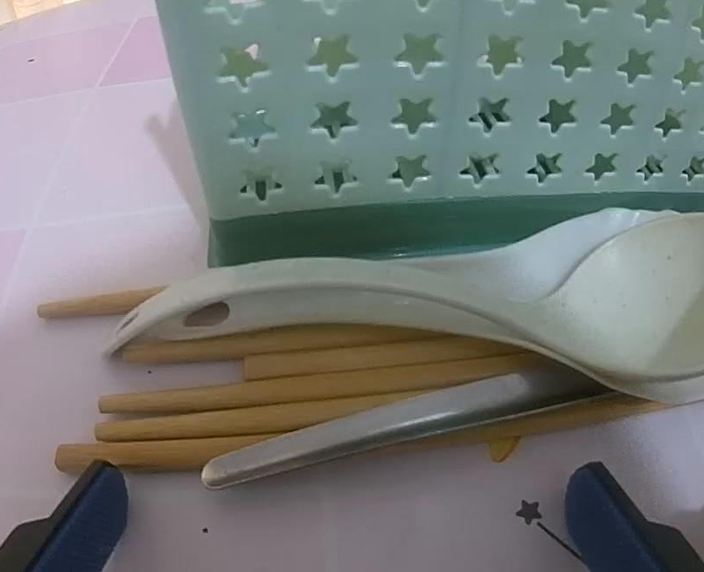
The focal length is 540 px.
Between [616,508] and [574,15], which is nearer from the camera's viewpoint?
[616,508]

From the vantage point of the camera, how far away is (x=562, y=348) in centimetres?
9.9

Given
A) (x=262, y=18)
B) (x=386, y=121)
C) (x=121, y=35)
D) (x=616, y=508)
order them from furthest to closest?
1. (x=121, y=35)
2. (x=386, y=121)
3. (x=262, y=18)
4. (x=616, y=508)

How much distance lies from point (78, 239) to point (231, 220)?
0.073m

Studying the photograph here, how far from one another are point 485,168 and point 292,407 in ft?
0.269

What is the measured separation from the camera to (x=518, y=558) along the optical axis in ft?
0.364

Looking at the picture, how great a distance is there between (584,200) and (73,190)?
18.9cm

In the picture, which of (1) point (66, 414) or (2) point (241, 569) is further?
(1) point (66, 414)

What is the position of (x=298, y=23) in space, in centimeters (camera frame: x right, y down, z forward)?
(-1.1, -5.7, 10.6)

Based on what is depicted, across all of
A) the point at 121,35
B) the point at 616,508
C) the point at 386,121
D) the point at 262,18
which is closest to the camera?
the point at 616,508

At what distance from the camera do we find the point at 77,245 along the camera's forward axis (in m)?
0.175

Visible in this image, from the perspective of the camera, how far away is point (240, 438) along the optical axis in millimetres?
126

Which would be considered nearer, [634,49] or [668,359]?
[668,359]

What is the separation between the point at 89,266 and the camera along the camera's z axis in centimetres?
16.9

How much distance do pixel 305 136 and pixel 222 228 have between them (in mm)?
37

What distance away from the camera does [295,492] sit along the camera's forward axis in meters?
0.122

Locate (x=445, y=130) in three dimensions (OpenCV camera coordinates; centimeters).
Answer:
(2.4, -4.0, 13.3)

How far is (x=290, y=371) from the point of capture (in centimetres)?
13.5

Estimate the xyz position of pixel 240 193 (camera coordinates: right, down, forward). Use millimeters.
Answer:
(-30, -25, 140)

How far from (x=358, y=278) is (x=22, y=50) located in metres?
0.346

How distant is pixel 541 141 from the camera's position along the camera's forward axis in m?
0.138

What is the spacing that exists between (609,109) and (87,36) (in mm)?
319

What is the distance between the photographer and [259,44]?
0.356 ft
